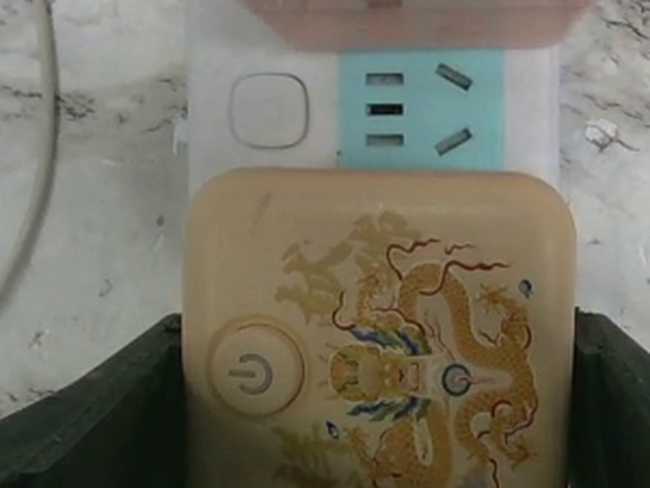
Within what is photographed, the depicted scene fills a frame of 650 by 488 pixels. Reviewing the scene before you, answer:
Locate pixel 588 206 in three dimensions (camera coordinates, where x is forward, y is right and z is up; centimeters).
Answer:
(19.8, 6.3, 0.9)

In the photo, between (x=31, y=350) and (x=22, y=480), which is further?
(x=31, y=350)

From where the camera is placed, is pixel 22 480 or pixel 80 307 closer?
pixel 22 480

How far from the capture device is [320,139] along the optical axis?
0.169m

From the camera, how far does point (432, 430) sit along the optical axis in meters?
0.115

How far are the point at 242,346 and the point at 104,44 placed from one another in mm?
122

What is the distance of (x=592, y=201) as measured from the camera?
197mm

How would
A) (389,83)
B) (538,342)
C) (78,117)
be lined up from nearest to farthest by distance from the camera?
(538,342) < (389,83) < (78,117)

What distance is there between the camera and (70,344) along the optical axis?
22.2 cm

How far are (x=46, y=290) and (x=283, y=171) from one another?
0.400 feet

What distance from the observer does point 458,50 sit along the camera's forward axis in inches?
6.22

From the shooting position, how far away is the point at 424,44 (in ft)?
0.499

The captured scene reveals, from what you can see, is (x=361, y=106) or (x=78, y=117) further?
(x=78, y=117)

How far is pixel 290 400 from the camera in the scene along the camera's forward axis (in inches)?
4.66

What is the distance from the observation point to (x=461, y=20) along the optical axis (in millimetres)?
135

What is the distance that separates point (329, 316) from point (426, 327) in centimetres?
1.3

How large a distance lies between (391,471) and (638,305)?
0.347ft

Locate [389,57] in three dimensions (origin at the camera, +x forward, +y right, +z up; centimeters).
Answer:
(16.2, 1.3, 3.6)

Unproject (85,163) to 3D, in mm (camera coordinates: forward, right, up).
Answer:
(218, -59, 20)

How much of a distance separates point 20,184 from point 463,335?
0.476 feet

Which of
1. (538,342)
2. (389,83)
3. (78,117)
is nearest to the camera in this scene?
(538,342)

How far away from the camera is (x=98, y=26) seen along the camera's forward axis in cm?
21.4

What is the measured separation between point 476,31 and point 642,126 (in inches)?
2.86
